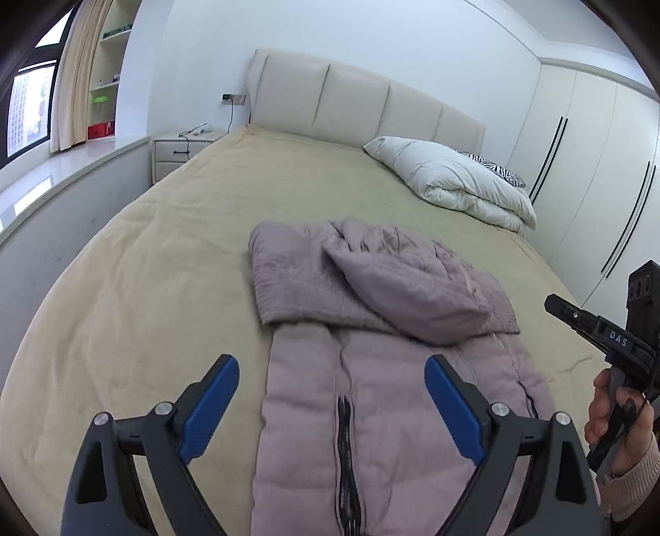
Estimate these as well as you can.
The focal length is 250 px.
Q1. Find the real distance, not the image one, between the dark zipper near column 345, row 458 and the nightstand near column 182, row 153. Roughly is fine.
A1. It's about 175 centimeters.

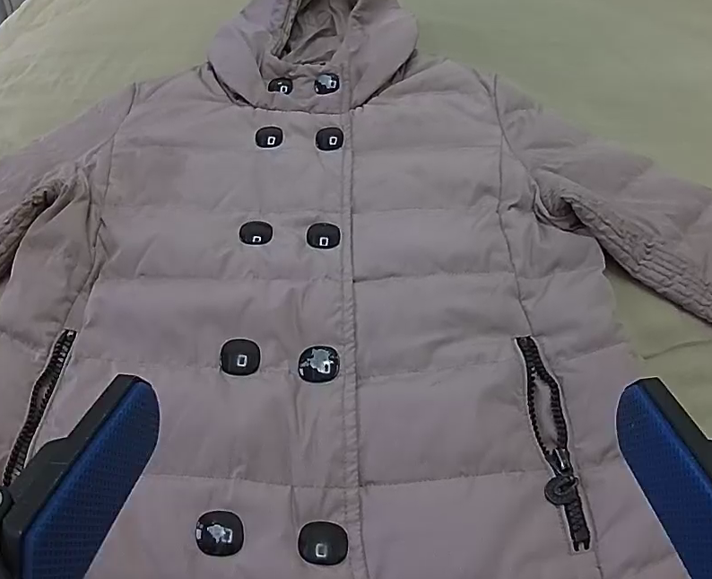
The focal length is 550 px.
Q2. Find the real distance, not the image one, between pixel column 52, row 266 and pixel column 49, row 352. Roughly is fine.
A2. It's about 8 centimeters.

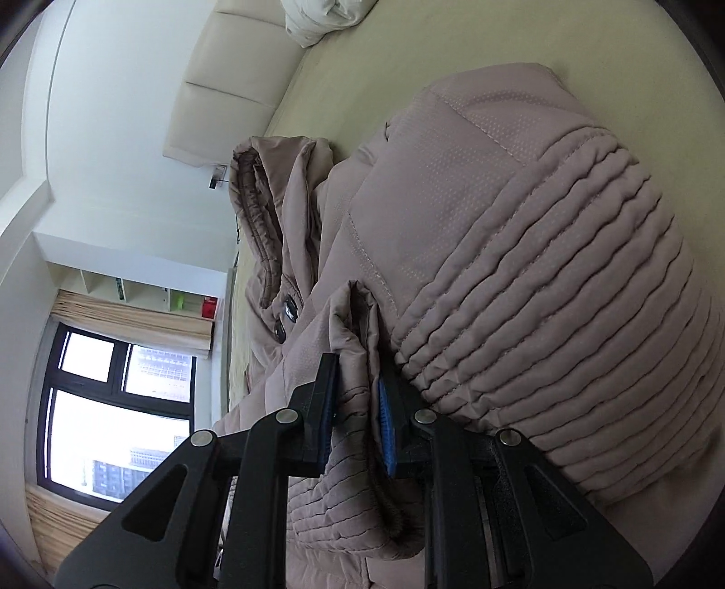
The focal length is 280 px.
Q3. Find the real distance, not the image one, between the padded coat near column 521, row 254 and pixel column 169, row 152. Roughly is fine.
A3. It's about 187 centimeters.

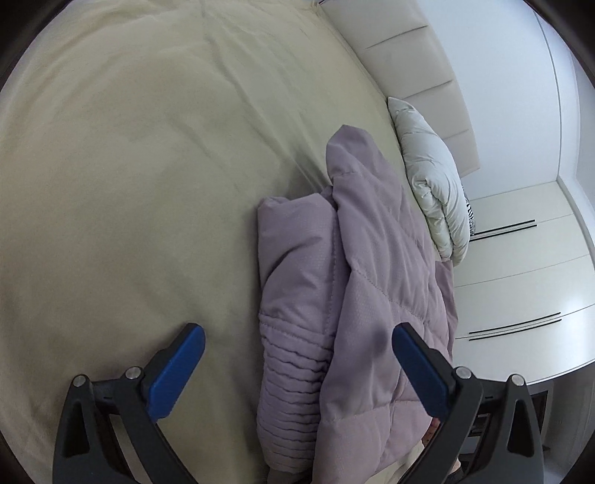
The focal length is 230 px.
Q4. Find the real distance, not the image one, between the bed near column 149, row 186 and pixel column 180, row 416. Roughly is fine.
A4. It's about 12 centimeters.

